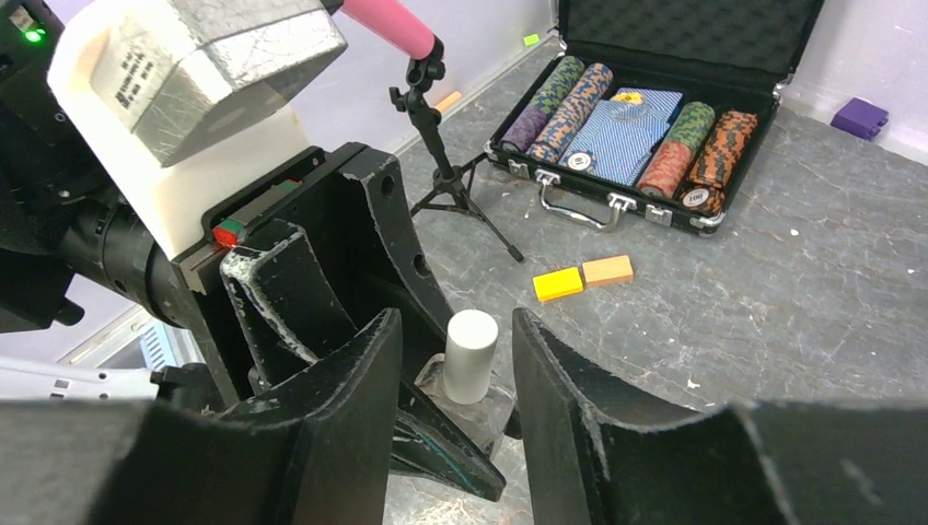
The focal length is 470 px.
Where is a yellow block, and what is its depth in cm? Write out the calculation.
Pixel: (561, 283)
Edges: (535, 290), (581, 278)
Apparent span = sqrt((581 - 535)**2 + (290 - 278)**2) = 48 px
Actual span ~ 5.1 cm
Depth = focal length * actual span / apparent span = 470 * 5.1 / 48 = 49.9 cm
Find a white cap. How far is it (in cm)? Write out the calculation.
Pixel: (468, 347)
Edges: (446, 354), (492, 359)
Apparent span = sqrt((492 - 446)**2 + (359 - 354)**2) = 46 px
Actual span ~ 1.4 cm
Depth = focal length * actual span / apparent span = 470 * 1.4 / 46 = 14.3 cm
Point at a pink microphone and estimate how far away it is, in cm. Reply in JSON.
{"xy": [404, 32], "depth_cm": 41.0}
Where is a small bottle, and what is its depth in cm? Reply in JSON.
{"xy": [462, 385], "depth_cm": 15.3}
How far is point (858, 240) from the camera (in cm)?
47.1
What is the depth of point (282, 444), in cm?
4.8
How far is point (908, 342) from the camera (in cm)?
41.4
